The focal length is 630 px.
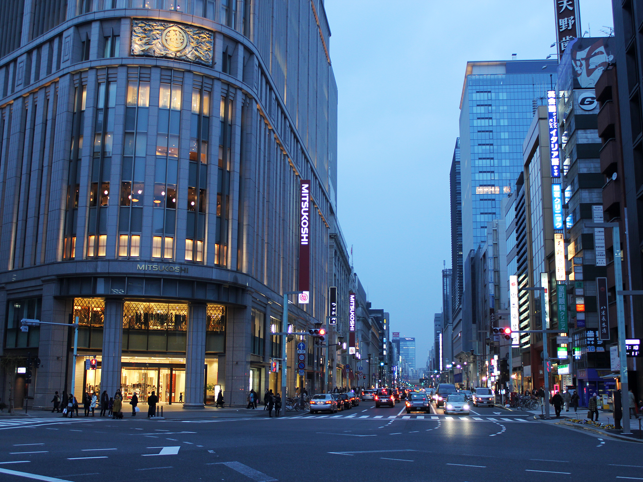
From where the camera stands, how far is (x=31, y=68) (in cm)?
5455

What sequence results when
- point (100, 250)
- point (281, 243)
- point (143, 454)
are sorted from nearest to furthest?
point (143, 454), point (100, 250), point (281, 243)

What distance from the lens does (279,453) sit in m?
18.5

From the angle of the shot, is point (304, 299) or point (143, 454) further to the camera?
point (304, 299)

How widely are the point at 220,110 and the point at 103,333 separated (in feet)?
64.5

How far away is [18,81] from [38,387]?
2693 centimetres

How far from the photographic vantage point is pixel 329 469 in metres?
15.3

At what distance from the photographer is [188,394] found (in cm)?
4695

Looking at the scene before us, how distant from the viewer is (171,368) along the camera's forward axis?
2056 inches

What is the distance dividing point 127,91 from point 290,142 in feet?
84.1

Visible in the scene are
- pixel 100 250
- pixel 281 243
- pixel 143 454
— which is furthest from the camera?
pixel 281 243

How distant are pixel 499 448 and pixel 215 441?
9.89m

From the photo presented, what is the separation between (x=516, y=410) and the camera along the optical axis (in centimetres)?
5749

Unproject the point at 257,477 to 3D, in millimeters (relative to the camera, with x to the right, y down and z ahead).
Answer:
(-1407, 5189, 13868)

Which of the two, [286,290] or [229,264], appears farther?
[286,290]

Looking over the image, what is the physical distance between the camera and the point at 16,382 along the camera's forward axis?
50.0 metres

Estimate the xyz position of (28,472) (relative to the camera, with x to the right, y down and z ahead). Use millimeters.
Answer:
(-6623, 5238, 14279)

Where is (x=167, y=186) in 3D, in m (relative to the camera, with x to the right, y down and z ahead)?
(-11.66, -4.16, 47.92)

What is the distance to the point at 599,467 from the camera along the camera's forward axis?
16119 millimetres

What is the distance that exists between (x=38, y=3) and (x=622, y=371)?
54.0m

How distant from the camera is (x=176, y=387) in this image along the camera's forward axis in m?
52.9

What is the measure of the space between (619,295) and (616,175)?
26784 mm

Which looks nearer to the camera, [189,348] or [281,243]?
[189,348]
